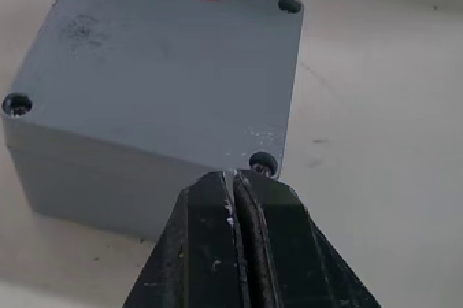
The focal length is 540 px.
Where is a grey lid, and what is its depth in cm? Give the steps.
Position in the image: (152, 65)
Opposite edges: (38, 33), (290, 92)
Size in pixels = √((290 − 38)² + (92 − 33)²) = 259 px
True size ≈ 7.2 cm
Distance = focal length × true size ÷ size in pixels = 540 × 7.2 ÷ 259 = 15.0 cm
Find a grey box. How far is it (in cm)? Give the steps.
Position in the image: (91, 185)
Opposite edges: (18, 72), (285, 133)
Size in pixels = √((285 − 18)² + (133 − 72)²) = 274 px
True size ≈ 7.2 cm
Distance = focal length × true size ÷ size in pixels = 540 × 7.2 ÷ 274 = 14.2 cm
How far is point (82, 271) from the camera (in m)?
0.171
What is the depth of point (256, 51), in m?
0.156
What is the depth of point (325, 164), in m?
0.202
